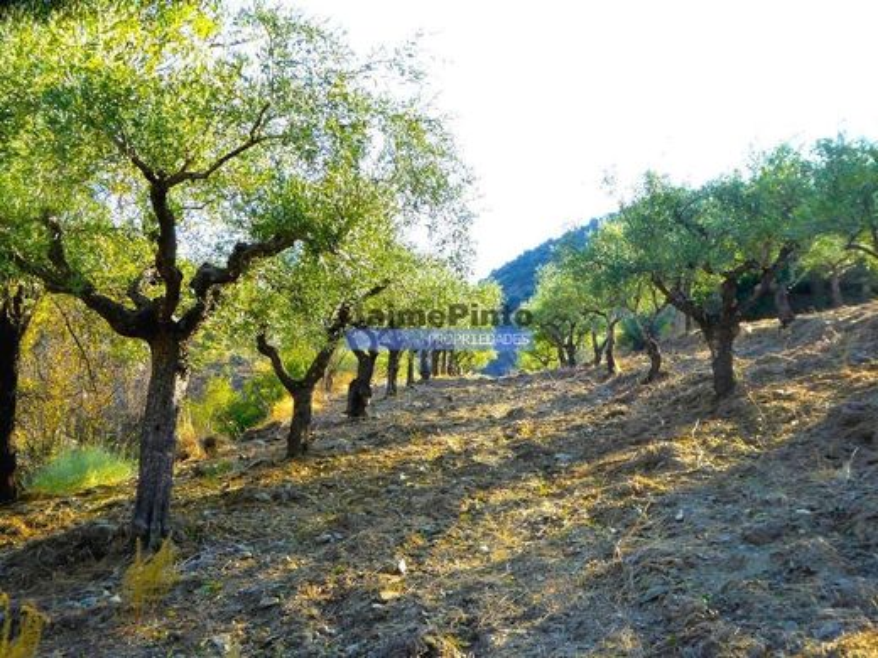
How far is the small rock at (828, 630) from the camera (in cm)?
485.9
